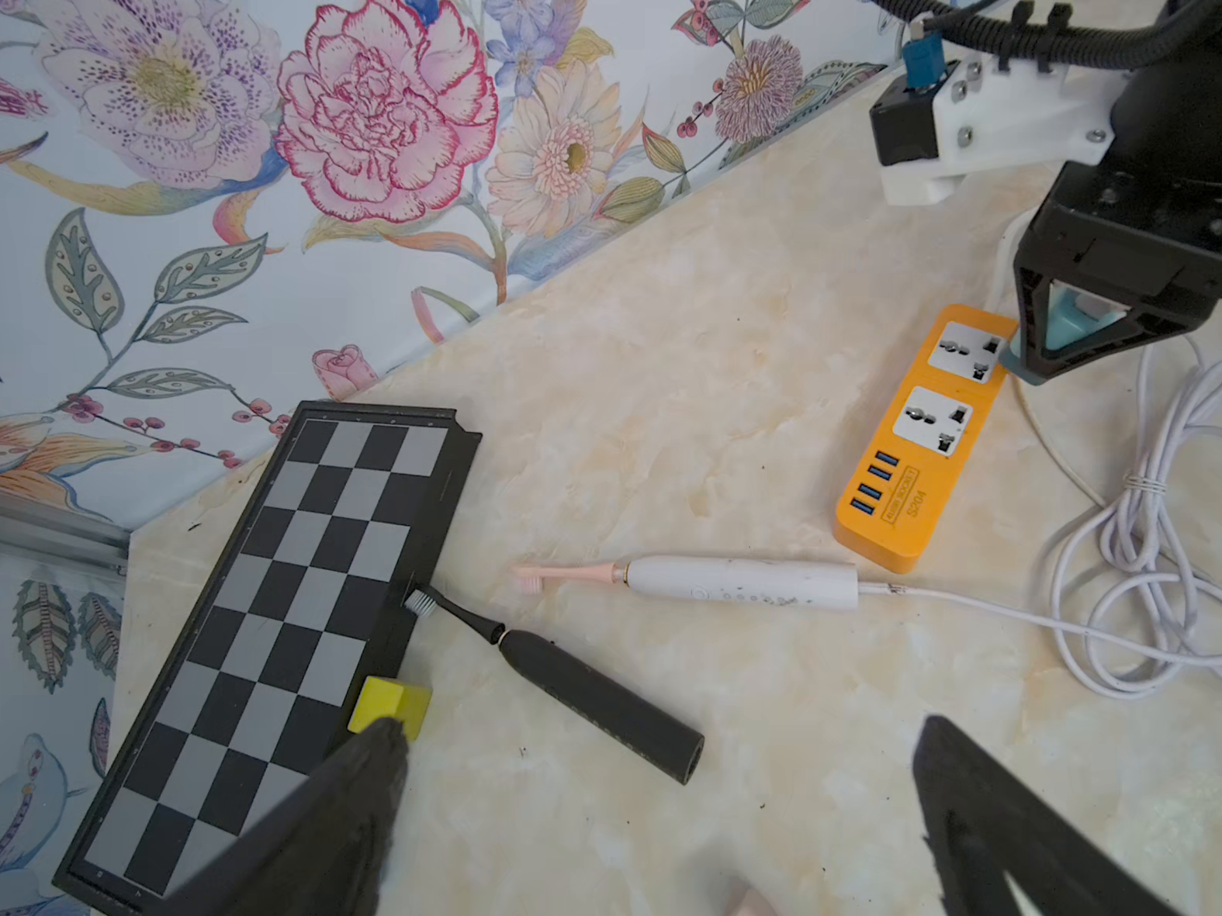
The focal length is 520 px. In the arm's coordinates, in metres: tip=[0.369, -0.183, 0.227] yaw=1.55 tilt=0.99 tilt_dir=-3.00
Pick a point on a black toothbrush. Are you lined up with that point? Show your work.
Black toothbrush: at (563, 676)
Going straight down, the gripper lands at: (762, 757)
Error right in the image ≈ -0.108 m
Error up in the image ≈ 0.039 m
Image right, in the arm's axes = (cos(yaw), sin(yaw)) = (cos(1.55), sin(1.55)) = (0.021, 1.000)
Image up, in the arm's axes = (-sin(yaw), cos(yaw)) = (-1.000, 0.021)
Move = error right × image right + error up × image up = -0.108 × (0.021, 1.000) + 0.039 × (-1.000, 0.021) = (-0.041, -0.107) m
Target = tip + move = (0.369, -0.183) + (-0.041, -0.107) = (0.328, -0.290) m
Distance to move = √((-0.041)² + (-0.107)²) = 0.115 m
Lined up (within 0.02 m)? 0.115 ≥ 0.02, so no
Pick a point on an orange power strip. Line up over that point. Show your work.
Orange power strip: at (905, 479)
Going straight down, the gripper lands at: (762, 757)
Error right in the image ≈ 0.092 m
Error up in the image ≈ 0.126 m
Image right, in the arm's axes = (cos(yaw), sin(yaw)) = (cos(1.55), sin(1.55)) = (0.021, 1.000)
Image up, in the arm's axes = (-sin(yaw), cos(yaw)) = (-1.000, 0.021)
Move = error right × image right + error up × image up = 0.092 × (0.021, 1.000) + 0.126 × (-1.000, 0.021) = (-0.124, 0.095) m
Target = tip + move = (0.369, -0.183) + (-0.124, 0.095) = (0.245, -0.088) m
Distance to move = √((-0.124)² + 0.095²) = 0.156 m
Lined up before moving (within 0.02 m)? 0.156 ≥ 0.02, so no
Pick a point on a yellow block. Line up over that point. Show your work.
Yellow block: at (387, 699)
Going straight down, the gripper lands at: (762, 757)
Error right in the image ≈ -0.216 m
Error up in the image ≈ 0.030 m
Image right, in the arm's axes = (cos(yaw), sin(yaw)) = (cos(1.55), sin(1.55)) = (0.021, 1.000)
Image up, in the arm's axes = (-sin(yaw), cos(yaw)) = (-1.000, 0.021)
Move = error right × image right + error up × image up = -0.216 × (0.021, 1.000) + 0.030 × (-1.000, 0.021) = (-0.035, -0.215) m
Target = tip + move = (0.369, -0.183) + (-0.035, -0.215) = (0.334, -0.398) m
Distance to move = √((-0.035)² + (-0.215)²) = 0.218 m
Lined up before moving (within 0.02 m)? 0.218 ≥ 0.02, so no
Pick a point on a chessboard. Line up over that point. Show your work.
Chessboard: at (299, 622)
Going straight down, the gripper lands at: (762, 757)
Error right in the image ≈ -0.292 m
Error up in the image ≈ 0.075 m
Image right, in the arm's axes = (cos(yaw), sin(yaw)) = (cos(1.55), sin(1.55)) = (0.021, 1.000)
Image up, in the arm's axes = (-sin(yaw), cos(yaw)) = (-1.000, 0.021)
Move = error right × image right + error up × image up = -0.292 × (0.021, 1.000) + 0.075 × (-1.000, 0.021) = (-0.081, -0.290) m
Target = tip + move = (0.369, -0.183) + (-0.081, -0.290) = (0.288, -0.473) m
Distance to move = √((-0.081)² + (-0.290)²) = 0.301 m
Lined up before moving (within 0.02 m)? 0.301 ≥ 0.02, so no
